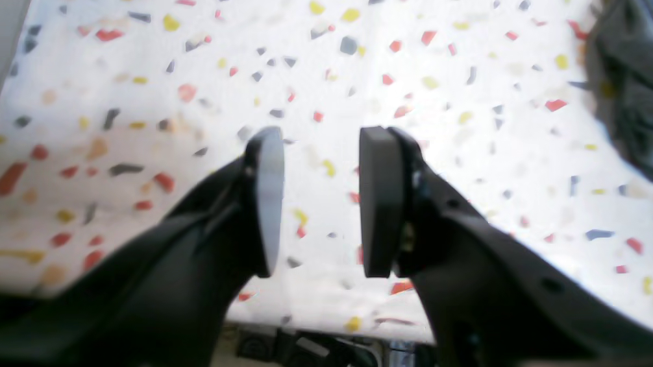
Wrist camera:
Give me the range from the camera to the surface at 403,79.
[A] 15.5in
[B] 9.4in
[B] 9.4in
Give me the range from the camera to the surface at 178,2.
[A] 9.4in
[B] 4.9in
[A] 9.4in
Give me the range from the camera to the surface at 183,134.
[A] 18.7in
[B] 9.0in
[B] 9.0in
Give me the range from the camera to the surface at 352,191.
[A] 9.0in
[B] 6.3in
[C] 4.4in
[A] 9.0in
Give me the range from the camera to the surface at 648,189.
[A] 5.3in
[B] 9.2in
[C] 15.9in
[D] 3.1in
[B] 9.2in
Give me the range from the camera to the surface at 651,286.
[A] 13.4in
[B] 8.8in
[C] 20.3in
[B] 8.8in
